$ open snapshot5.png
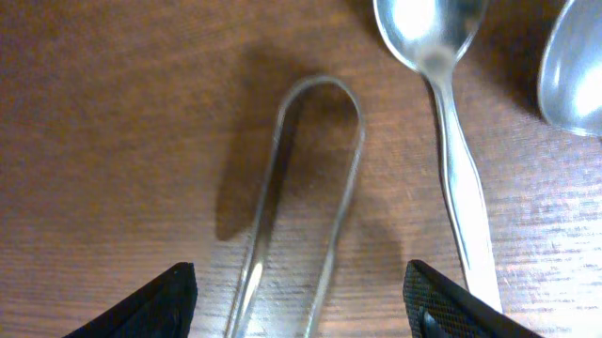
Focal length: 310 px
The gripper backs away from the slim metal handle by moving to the left.
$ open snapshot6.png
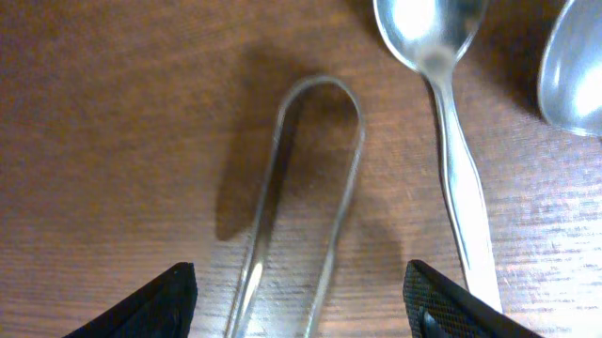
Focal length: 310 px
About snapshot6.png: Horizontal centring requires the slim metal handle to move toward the left.
